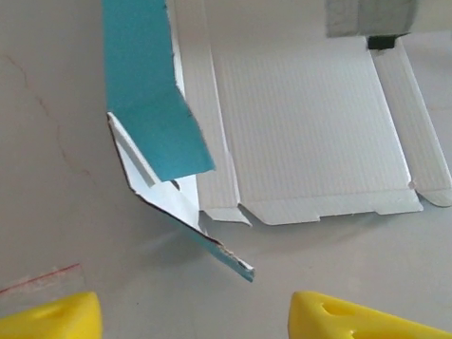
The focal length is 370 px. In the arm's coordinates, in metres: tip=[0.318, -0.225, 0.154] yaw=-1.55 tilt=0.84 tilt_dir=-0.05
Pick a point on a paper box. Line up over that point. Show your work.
Paper box: pixel (313, 122)
Spot straight below the gripper: (176, 320)
Error right in the picture ≈ 0.100 m
Error up in the picture ≈ 0.135 m
Picture right, in the arm's axes = (cos(yaw), sin(yaw)) = (cos(-1.55), sin(-1.55)) = (0.021, -1.000)
Picture up, in the arm's axes = (-sin(yaw), cos(yaw)) = (1.000, 0.021)
Move = error right · picture right + error up · picture up = 0.100 · (0.021, -1.000) + 0.135 · (1.000, 0.021) = (0.137, -0.097) m
New position = tip + move = (0.318, -0.225) + (0.137, -0.097) = (0.455, -0.322) m
Length of the move = √(0.137² + (-0.097)²) = 0.168 m
Lined up already (within 0.02 m)? 0.168 ≥ 0.02, so no
